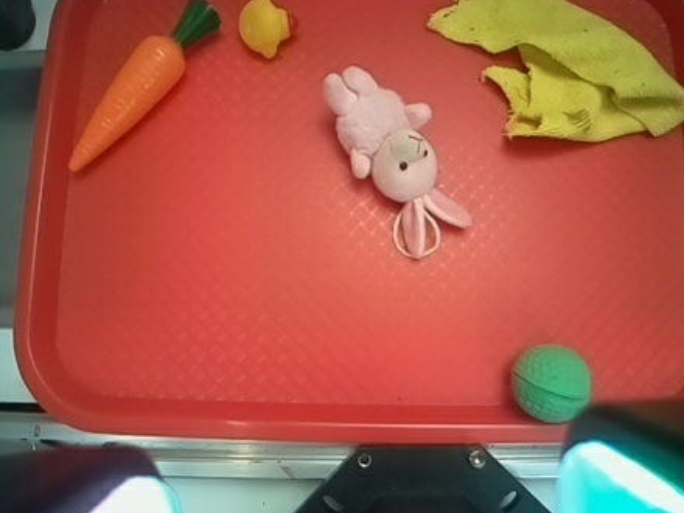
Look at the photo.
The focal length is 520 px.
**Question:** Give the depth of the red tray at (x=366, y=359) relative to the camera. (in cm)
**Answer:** 29.0 centimeters.

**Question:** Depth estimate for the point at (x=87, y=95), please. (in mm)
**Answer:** 324 millimeters.

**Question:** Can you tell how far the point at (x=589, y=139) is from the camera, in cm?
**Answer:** 29.9 centimeters.

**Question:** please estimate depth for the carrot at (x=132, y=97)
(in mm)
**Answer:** 303 millimeters.

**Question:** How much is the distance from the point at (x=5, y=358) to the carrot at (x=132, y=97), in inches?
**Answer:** 6.8 inches.

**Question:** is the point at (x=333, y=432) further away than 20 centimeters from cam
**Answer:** Yes.

